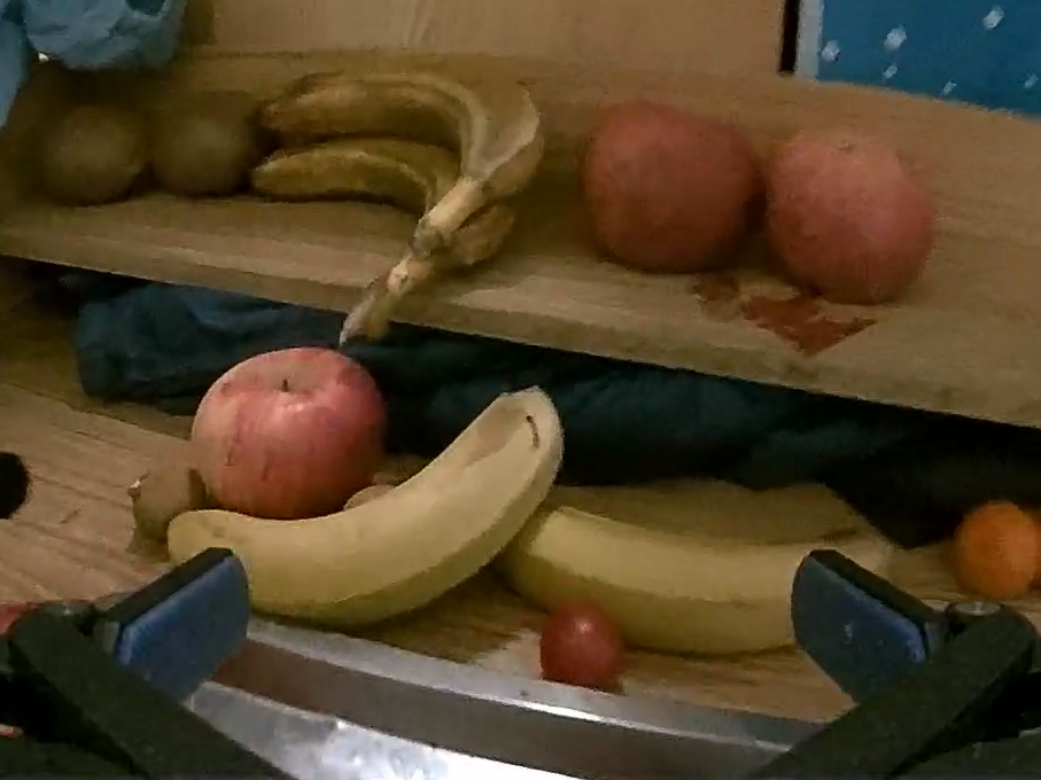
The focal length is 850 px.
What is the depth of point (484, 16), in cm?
36.8
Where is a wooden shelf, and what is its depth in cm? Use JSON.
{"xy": [1026, 361], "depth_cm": 25.8}
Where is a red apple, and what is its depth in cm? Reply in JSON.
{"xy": [289, 435], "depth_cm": 25.5}
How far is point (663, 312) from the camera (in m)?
0.286
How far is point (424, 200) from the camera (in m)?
0.339
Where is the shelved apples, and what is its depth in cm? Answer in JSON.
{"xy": [849, 216], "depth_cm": 27.1}
